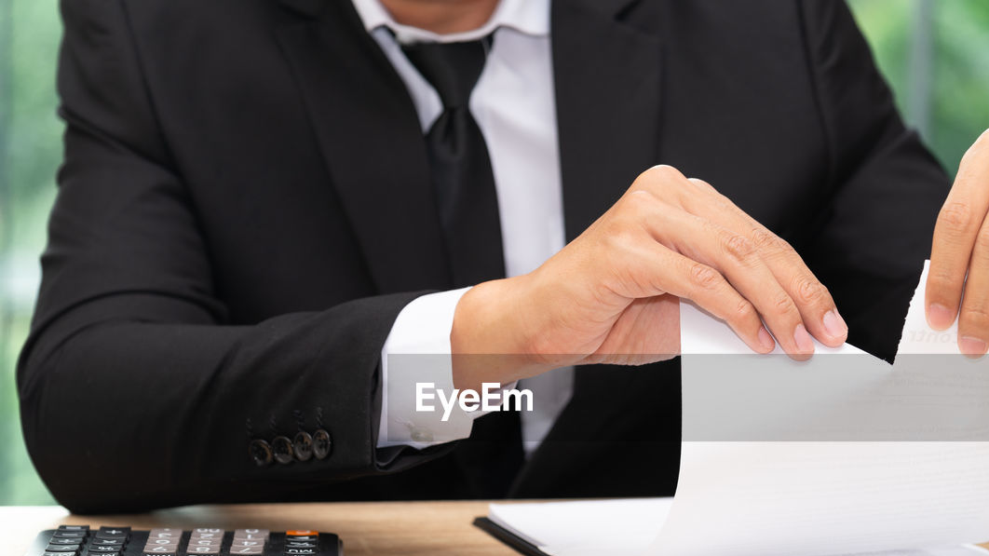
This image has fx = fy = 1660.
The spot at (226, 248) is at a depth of 121.8 cm.
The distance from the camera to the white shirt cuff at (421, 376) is 94.7 cm.
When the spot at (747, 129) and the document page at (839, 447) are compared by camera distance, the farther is the spot at (747, 129).
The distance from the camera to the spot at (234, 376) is 96.6 cm.
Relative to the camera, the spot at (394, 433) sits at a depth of 97.0 cm.
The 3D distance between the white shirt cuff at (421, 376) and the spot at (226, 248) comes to 33.3 cm.
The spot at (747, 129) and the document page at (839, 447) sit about 52.7 cm from each other.
